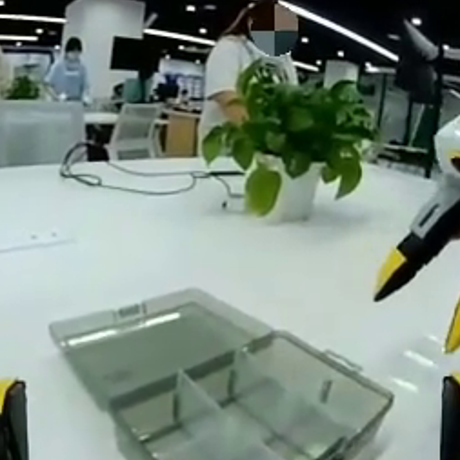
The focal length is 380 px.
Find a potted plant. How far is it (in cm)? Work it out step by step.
Position in the image: (304, 135)
Endpoints: (225, 124), (361, 164)
Apparent size = sqrt((361 - 225)^2 + (164 - 124)^2) = 142 px
Physical size: about 28.1 cm
Depth = focal length * physical size / apparent size = 380 * 28.1 / 142 = 75.2 cm
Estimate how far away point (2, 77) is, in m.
1.96
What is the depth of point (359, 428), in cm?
20.0
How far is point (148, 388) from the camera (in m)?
0.24
